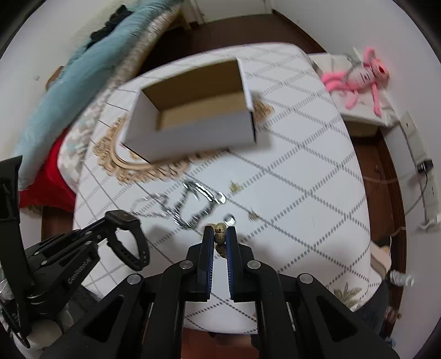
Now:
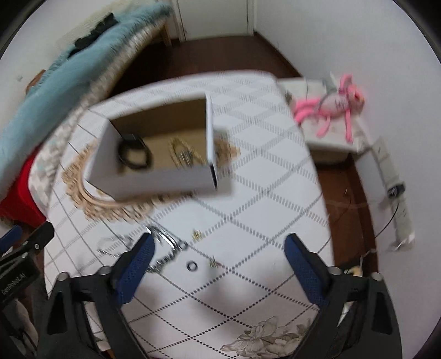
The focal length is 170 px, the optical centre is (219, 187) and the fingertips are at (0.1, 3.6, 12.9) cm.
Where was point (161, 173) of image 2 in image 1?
[200, 123]
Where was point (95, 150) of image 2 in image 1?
[128, 119]
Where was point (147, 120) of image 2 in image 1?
[181, 86]
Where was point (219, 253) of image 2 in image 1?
[257, 205]
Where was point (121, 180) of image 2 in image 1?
[159, 135]
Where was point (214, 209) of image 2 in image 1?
[252, 162]
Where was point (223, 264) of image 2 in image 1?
[261, 217]
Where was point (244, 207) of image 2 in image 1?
[281, 160]
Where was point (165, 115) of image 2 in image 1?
[198, 80]
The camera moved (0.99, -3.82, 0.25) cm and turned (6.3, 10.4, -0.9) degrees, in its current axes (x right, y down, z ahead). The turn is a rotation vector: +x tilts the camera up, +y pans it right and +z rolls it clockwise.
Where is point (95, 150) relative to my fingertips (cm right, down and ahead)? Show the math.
Match in image 1: (128, 119)
Lens distortion: too large to triangulate
Depth ≈ 20.2 cm
Right of the camera ≈ -18.7 cm
Down from the camera ≈ -5.7 cm
Offset = (right, down, depth) - fingertips = (-18.7, -5.7, 20.2) - (0.1, 3.6, 12.9) = (-18.8, -9.3, 7.3) cm
Between the fingers? no
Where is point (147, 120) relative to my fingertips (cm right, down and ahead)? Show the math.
Match in image 1: (181, 86)
Lens distortion: too large to triangulate
Depth ≈ 24.9 cm
Right of the camera ≈ -11.9 cm
Down from the camera ≈ -11.1 cm
Offset = (right, down, depth) - fingertips = (-11.9, -11.1, 24.9) - (0.1, 3.6, 12.9) = (-12.0, -14.7, 12.0) cm
Between the fingers? no
